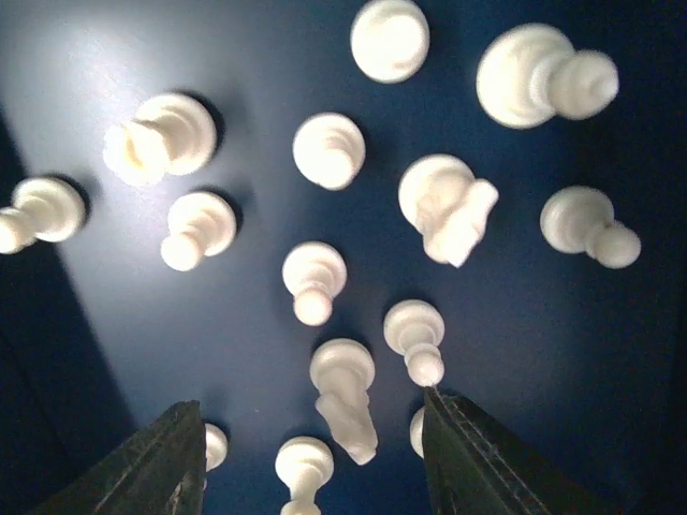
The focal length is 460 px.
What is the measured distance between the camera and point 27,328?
124 millimetres

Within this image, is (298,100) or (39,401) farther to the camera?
(39,401)

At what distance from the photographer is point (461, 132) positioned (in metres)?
0.107

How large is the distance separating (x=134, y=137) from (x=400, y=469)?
12.5 cm

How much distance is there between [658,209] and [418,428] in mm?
84

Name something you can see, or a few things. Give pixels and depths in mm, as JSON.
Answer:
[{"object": "white knight", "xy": [346, 397], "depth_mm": 113}, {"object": "pawn", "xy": [303, 472], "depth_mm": 136}]

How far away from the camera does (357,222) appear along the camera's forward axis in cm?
11.5

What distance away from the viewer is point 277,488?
15.0 cm

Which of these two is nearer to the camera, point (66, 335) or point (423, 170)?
point (423, 170)

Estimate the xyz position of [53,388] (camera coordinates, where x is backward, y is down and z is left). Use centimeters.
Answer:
(-13.2, 4.0, 8.7)

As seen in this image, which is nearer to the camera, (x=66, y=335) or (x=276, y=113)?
(x=276, y=113)

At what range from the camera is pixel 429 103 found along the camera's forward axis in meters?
0.104

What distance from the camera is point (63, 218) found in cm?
10.5

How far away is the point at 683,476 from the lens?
0.137 metres

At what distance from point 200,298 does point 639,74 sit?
0.116 metres

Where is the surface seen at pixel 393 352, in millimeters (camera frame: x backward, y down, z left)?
(-130, 27, -14)

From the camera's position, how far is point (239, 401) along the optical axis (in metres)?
0.136
